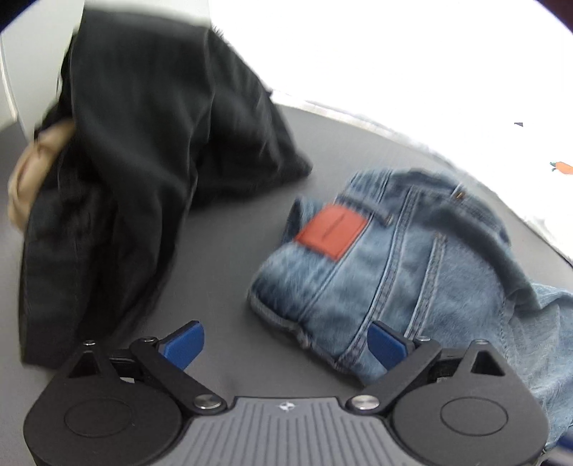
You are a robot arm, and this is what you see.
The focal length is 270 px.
Could you check if pixel (127, 255) is closer to the camera than 3 inches? Return a boolean.
False

Pixel (224, 333) — depth? A rough figure will do.
8 inches.

Which has more distance from the camera: pixel (406, 119) or pixel (83, 187)?
Pixel (406, 119).

Camera distance of pixel (467, 143)? A rough figure will do.
14 inches.

How far away does pixel (213, 309) sit from the point where this was shot? A rough figure will do.
8 inches.

What's the depth to pixel (392, 213)? A rough figure will do.
9 inches.

